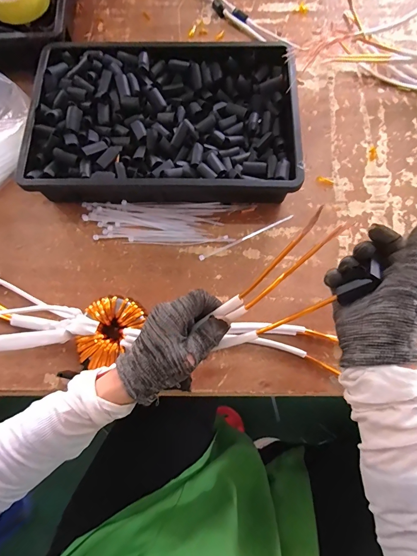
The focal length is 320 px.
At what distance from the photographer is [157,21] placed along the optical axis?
23.20 inches

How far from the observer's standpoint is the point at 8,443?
317 mm

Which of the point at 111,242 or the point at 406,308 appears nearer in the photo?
the point at 406,308

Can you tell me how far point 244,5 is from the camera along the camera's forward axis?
0.597 meters

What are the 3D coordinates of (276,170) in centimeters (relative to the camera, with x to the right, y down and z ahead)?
(9.0, -14.2, 42.7)

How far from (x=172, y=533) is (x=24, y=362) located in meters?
0.287

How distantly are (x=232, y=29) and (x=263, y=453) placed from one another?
87.4 cm

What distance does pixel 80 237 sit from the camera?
18.12 inches

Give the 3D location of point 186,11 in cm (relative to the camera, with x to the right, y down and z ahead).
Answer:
(-3.9, -48.1, 59.7)

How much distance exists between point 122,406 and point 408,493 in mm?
252

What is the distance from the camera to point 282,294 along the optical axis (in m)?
0.429

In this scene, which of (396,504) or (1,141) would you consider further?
(1,141)

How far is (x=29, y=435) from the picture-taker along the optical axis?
313mm

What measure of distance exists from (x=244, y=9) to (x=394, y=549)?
785mm

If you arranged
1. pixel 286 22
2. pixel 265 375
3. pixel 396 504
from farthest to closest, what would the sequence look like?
pixel 286 22
pixel 265 375
pixel 396 504

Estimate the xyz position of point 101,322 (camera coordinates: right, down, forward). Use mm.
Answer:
(-125, 53, 377)

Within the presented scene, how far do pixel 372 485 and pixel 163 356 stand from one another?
206mm

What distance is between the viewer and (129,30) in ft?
1.900

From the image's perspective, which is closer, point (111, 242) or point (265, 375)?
point (265, 375)

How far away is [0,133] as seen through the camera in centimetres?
46.9

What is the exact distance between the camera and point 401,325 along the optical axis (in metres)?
0.243

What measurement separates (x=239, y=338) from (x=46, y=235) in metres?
0.324

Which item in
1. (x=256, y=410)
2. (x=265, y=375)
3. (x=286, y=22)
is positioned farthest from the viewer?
(x=256, y=410)
